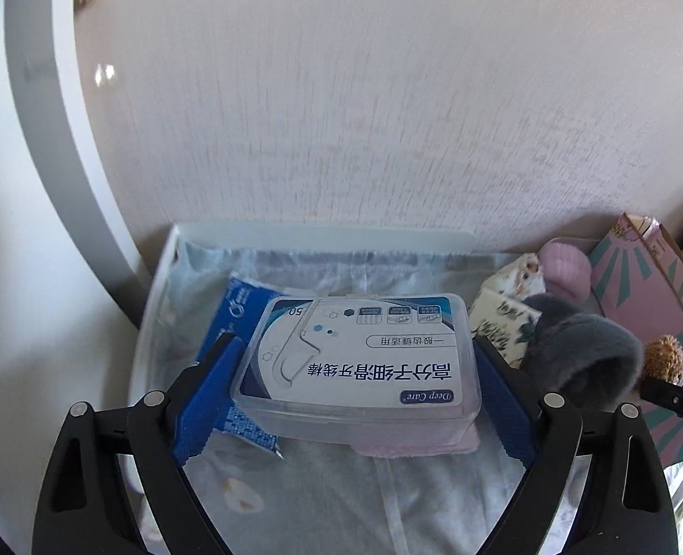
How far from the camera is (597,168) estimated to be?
23.2cm

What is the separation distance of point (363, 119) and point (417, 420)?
0.618ft

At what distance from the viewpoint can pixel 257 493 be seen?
15.4 centimetres

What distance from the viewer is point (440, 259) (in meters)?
0.298

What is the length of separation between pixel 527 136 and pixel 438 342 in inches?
8.68

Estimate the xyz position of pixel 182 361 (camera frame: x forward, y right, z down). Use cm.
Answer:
(20.1, -12.1, 6.5)

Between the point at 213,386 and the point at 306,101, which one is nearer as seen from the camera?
the point at 213,386

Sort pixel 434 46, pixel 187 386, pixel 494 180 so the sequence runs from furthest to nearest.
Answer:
pixel 494 180
pixel 434 46
pixel 187 386

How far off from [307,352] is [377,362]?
0.080 ft

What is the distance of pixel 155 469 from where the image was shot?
4.8cm

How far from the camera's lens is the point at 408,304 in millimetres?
111

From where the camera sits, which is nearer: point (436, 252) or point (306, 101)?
point (306, 101)

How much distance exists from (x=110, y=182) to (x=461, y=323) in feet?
0.867

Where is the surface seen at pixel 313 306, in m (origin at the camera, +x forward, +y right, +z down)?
(0.119, -0.011, 0.011)

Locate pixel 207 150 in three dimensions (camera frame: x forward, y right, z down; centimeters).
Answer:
(19.1, -9.9, -9.1)

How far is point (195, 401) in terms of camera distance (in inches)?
2.93

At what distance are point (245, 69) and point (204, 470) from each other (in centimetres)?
25.8

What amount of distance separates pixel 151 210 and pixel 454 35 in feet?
0.884

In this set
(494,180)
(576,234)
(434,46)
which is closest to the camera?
(434,46)

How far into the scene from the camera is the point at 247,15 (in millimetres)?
116

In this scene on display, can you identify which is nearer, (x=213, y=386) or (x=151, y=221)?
(x=213, y=386)

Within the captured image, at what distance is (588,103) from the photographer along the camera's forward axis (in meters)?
0.169

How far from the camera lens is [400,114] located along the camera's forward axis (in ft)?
0.619
